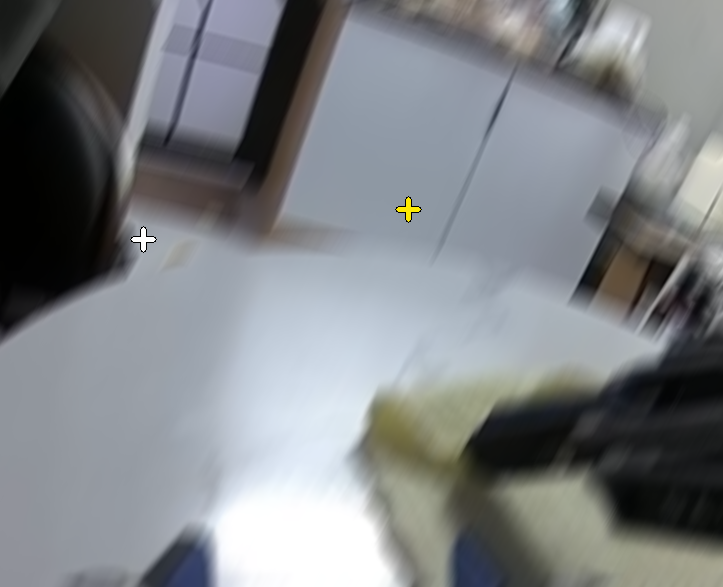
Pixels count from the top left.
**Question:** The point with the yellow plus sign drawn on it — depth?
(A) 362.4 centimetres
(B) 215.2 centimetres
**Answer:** (B)

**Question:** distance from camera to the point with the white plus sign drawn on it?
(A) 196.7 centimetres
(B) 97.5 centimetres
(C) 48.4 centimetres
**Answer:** (A)

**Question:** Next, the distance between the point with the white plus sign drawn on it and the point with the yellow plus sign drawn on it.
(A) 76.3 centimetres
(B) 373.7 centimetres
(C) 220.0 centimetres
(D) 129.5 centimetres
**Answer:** (A)

